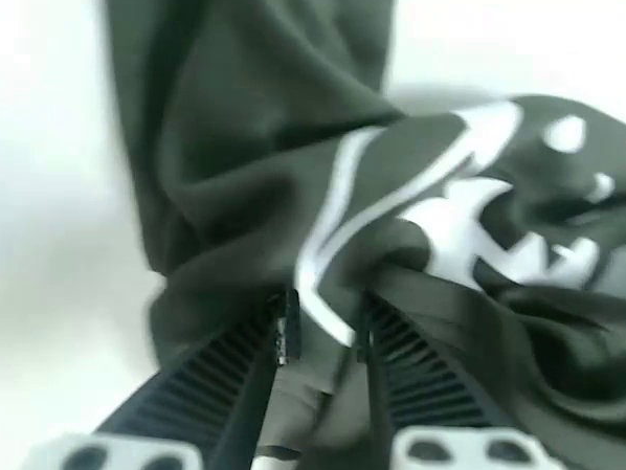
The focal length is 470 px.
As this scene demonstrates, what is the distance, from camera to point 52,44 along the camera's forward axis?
0.429ft

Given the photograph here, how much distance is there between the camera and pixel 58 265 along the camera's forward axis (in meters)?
0.146

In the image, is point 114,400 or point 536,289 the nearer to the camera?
point 536,289

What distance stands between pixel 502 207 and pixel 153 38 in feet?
0.345

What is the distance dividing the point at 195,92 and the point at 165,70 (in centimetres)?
1.6

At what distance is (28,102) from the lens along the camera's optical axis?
0.134 meters

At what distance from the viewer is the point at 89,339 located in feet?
0.501

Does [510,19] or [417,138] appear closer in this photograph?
[417,138]

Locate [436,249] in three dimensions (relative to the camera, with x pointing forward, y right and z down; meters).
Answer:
(0.129, 0.034, 0.004)

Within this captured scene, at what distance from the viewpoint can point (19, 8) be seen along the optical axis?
0.128m

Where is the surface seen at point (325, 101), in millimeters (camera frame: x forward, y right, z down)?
(116, 3, -33)

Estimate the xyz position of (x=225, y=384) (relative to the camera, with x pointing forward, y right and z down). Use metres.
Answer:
(0.096, -0.018, 0.030)

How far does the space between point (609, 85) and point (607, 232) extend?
46 mm

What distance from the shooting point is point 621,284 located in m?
0.128

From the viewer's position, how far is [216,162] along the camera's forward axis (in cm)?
12.5

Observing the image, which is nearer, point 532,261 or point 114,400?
point 532,261

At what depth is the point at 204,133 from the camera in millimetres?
124

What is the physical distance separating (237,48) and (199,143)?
0.026 m

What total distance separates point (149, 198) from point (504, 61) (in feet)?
0.362

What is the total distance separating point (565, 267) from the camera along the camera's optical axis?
0.126m

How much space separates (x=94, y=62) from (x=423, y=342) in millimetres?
114
